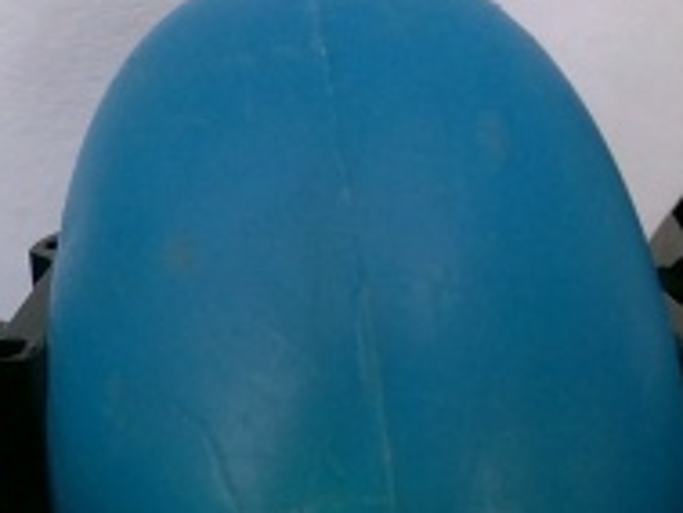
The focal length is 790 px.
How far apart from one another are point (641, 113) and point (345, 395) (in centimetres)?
25.0

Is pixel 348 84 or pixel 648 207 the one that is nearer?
pixel 348 84

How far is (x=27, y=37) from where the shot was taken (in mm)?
252

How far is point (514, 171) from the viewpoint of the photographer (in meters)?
0.079

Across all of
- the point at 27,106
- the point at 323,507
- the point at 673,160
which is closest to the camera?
the point at 323,507

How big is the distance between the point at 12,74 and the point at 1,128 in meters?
0.019

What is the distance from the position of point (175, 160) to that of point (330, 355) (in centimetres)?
2.6

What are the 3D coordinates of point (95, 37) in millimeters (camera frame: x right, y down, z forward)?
(-82, -73, 255)

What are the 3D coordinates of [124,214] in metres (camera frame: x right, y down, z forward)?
(-0.022, -0.004, 0.076)

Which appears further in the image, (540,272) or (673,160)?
(673,160)

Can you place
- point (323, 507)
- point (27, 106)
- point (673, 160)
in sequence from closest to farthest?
point (323, 507)
point (27, 106)
point (673, 160)

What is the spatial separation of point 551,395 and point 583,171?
2.5 cm

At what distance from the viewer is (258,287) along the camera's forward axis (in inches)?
2.78

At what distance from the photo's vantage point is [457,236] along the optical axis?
7.4cm

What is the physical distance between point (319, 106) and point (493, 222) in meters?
0.020

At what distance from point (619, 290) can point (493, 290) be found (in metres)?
0.014

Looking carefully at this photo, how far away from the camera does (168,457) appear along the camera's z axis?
66 millimetres

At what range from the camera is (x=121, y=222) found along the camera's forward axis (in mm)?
76

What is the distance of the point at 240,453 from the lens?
6.5cm

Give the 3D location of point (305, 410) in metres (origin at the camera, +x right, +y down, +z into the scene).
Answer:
(-0.003, 0.013, 0.066)

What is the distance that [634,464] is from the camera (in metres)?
0.072

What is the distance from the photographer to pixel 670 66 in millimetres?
282

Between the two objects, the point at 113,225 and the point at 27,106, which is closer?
the point at 113,225
